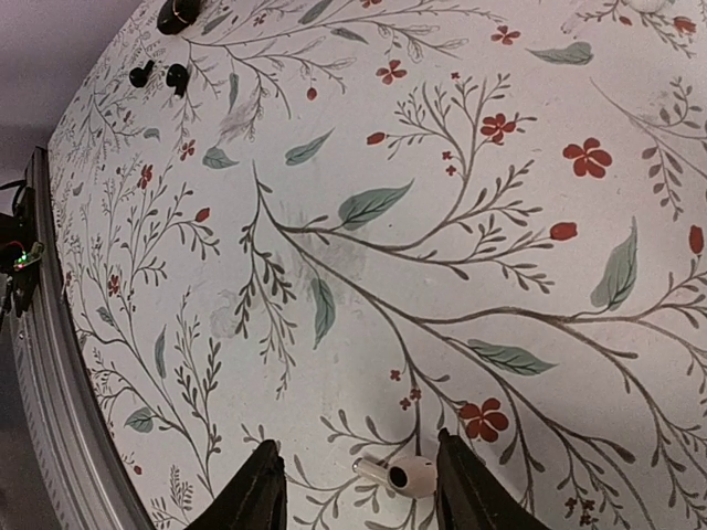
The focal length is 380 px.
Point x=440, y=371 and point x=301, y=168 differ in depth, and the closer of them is point x=440, y=371.
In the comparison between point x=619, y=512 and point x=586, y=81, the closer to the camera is point x=619, y=512.
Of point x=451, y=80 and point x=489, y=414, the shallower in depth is point x=489, y=414.
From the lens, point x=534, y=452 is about 3.9 in away.
